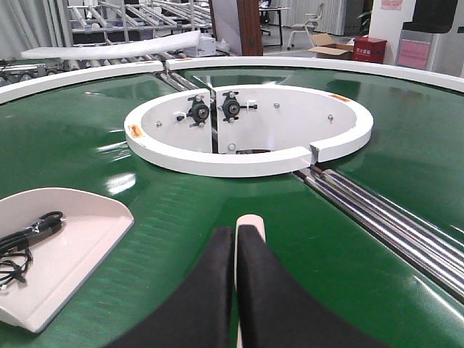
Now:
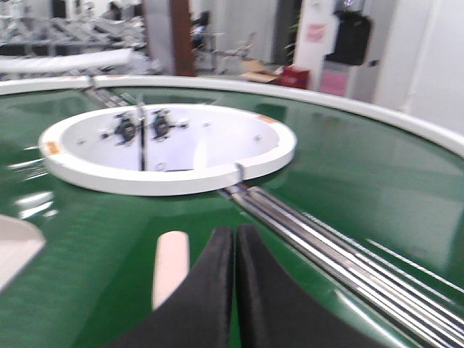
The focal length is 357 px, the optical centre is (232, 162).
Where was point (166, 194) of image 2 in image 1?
[240, 176]
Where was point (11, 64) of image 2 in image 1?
[91, 52]
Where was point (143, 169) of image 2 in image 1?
[216, 150]
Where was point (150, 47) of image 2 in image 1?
[216, 28]
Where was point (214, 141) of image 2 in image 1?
[284, 121]
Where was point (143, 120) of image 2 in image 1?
[214, 102]
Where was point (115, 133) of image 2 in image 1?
[189, 115]
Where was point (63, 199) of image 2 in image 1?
[147, 180]
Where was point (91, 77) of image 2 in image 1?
[163, 60]
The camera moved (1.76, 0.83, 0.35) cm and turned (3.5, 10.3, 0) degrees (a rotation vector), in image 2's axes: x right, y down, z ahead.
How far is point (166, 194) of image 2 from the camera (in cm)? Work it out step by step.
Match in image 1: (240, 176)
Lens distortion: small
Without the rotation = (240, 176) rotated by (-3.5, -10.3, 0) degrees = (175, 198)
Parallax in x = 175 − 166 = 9 px, too small to triangulate
Depth ≈ 68.3 cm
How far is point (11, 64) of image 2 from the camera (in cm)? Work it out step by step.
Match in image 1: (91, 52)
Lens distortion: small
Without the rotation = (91, 52) rotated by (-3.5, -10.3, 0) degrees = (14, 66)
Parallax in x = 14 − 11 = 3 px, too small to triangulate
Depth ≈ 182.3 cm
